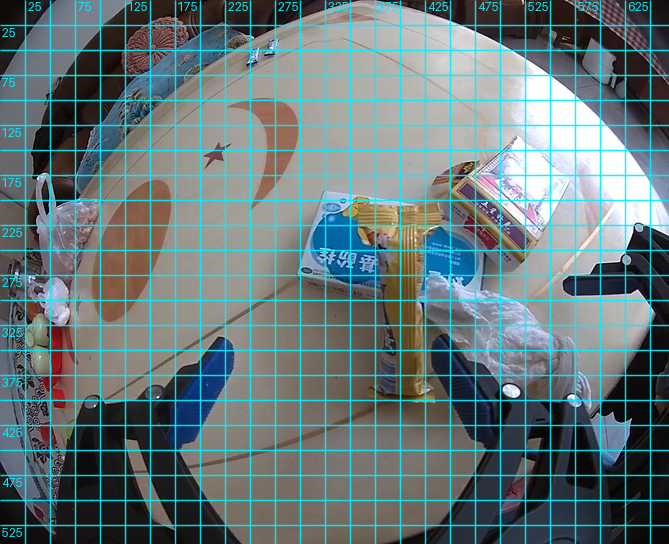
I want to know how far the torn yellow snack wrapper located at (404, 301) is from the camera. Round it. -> It's roughly 11 cm from the lens.
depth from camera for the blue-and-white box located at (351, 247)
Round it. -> Roughly 15 cm.
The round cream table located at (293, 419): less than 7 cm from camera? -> no
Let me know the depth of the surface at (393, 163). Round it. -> It's 19 cm away.
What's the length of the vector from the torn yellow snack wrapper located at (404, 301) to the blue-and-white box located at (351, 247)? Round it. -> That's roughly 5 cm.
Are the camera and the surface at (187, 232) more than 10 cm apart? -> yes
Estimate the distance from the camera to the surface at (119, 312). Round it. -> Its depth is about 23 cm.
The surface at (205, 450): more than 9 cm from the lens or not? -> yes
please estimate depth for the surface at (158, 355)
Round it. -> About 19 cm from the camera.
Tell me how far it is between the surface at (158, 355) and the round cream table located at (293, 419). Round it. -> ~15 cm
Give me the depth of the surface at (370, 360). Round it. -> That's 15 cm.
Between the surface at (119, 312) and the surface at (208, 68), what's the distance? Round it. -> I get 51 cm.
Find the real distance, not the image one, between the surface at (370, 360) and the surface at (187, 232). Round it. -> Roughly 21 cm in a straight line.
